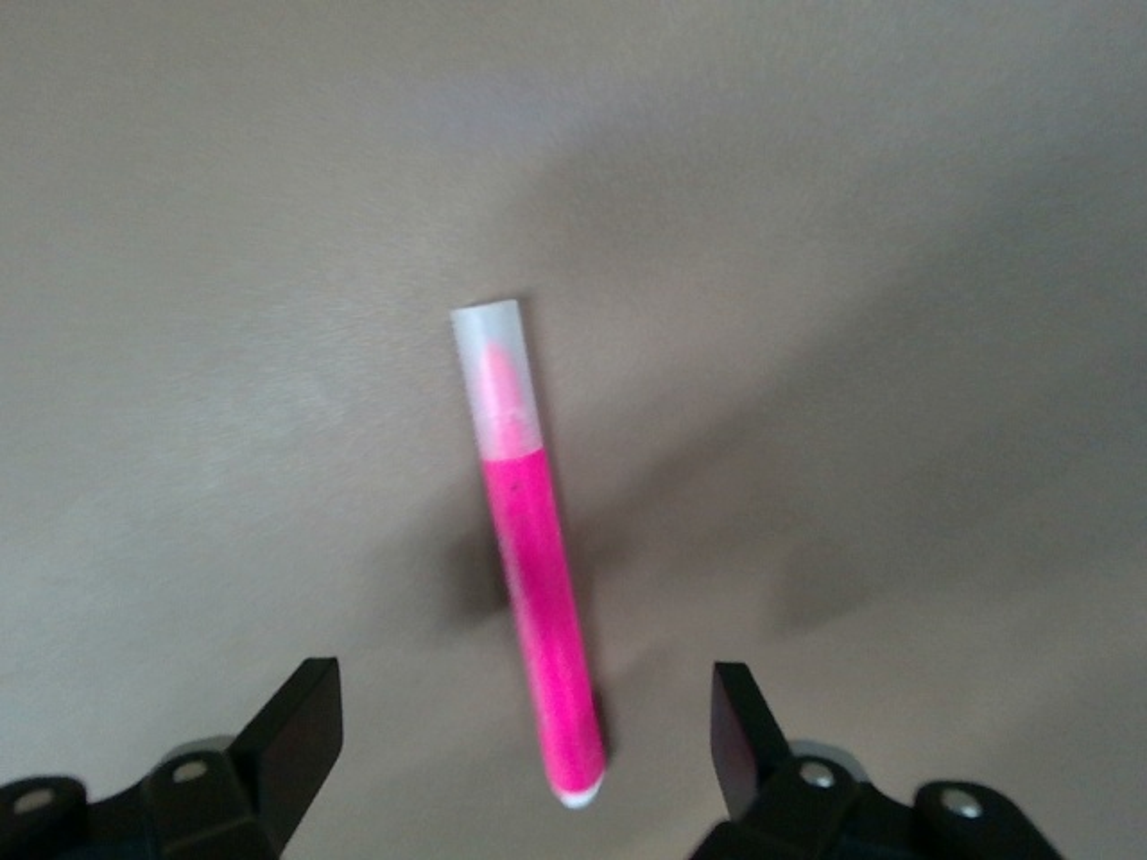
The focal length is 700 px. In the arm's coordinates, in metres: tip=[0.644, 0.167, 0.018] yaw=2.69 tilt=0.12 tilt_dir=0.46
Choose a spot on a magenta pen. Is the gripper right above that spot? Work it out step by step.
Magenta pen: at (529, 577)
Going straight down, the gripper lands at: (537, 660)
Offset right in the image ≈ -0.002 m
Offset up in the image ≈ 0.024 m
Image right, in the arm's axes = (cos(yaw), sin(yaw)) = (cos(2.69), sin(2.69)) = (-0.900, 0.436)
Image up, in the arm's axes = (-sin(yaw), cos(yaw)) = (-0.436, -0.900)
Move = offset right * image right + offset up * image up = -0.002 * (-0.900, 0.436) + 0.024 * (-0.436, -0.900) = (-0.009, -0.022) m
New position = tip + move = (0.644, 0.167) + (-0.009, -0.022) = (0.635, 0.145) m
Distance to move = sqrt((-0.009)^2 + (-0.022)^2) = 0.024 m
Lined up (within 0.02 m)? 0.024 >= 0.02, so no
